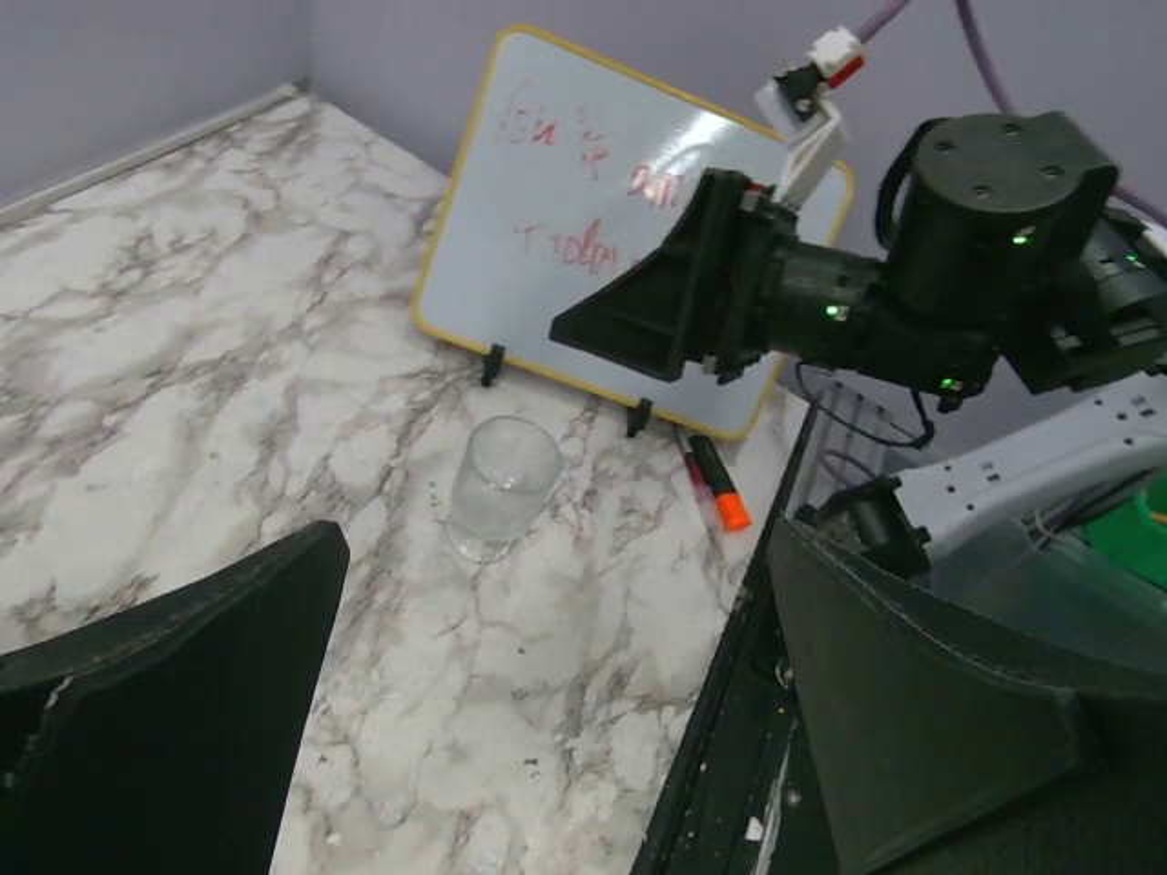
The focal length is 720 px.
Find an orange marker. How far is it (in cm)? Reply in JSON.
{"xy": [732, 509], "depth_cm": 67.5}
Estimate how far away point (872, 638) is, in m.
0.097
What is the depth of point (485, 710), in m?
0.503
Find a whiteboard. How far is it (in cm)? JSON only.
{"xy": [586, 155], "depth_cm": 63.7}
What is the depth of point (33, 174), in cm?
63.1
